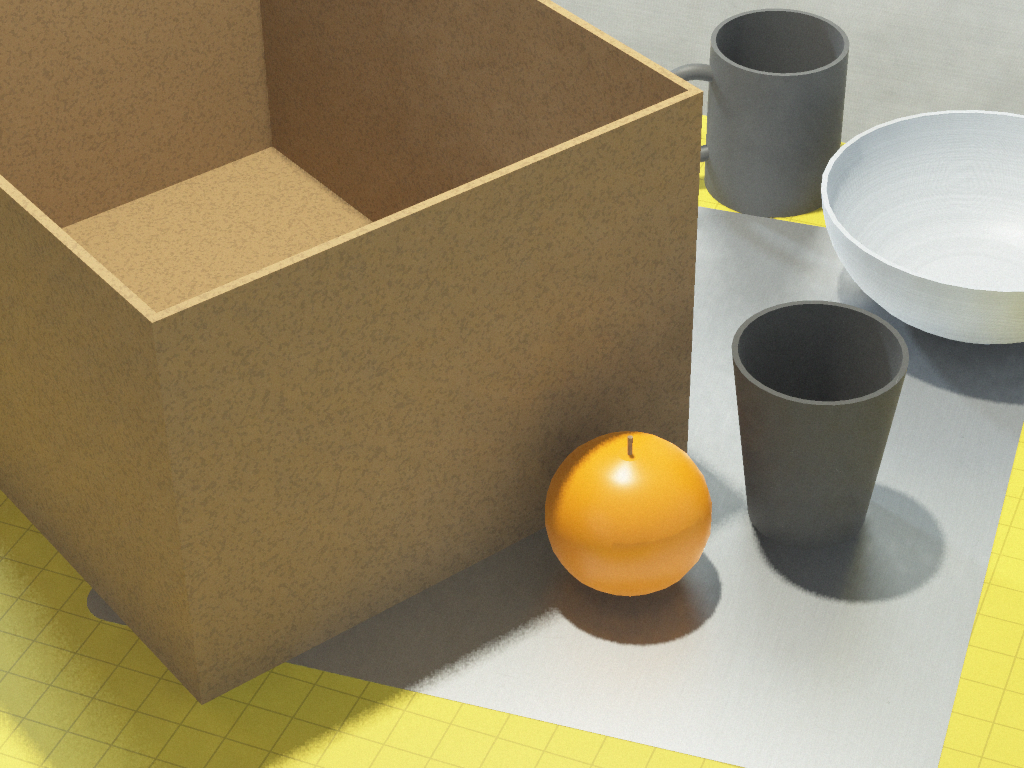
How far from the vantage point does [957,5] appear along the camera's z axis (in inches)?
66.42

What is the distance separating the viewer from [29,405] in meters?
1.115

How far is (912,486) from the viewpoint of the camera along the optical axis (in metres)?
1.200

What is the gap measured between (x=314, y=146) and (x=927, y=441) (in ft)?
1.415

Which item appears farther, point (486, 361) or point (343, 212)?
point (343, 212)

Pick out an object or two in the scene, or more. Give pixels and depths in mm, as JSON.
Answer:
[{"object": "cup", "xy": [811, 441], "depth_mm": 1108}]

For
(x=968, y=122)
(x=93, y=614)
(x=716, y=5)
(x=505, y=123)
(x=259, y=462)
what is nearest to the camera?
(x=259, y=462)

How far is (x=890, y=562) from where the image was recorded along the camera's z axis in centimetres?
115.4

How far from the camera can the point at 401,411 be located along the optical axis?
106.7 centimetres

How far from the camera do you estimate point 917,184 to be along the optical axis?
4.503 feet

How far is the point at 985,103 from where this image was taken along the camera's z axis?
5.656ft

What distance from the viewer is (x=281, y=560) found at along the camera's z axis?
1066mm

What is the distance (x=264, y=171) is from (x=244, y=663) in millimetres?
449

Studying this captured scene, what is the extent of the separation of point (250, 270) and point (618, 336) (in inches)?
11.98

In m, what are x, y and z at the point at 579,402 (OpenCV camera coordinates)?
(0.033, 0.009, 1.146)

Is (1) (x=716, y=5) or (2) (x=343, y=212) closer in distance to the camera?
(2) (x=343, y=212)

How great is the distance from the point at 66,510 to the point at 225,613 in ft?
0.396

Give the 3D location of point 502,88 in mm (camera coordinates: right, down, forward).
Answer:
(-5, -156, 1223)
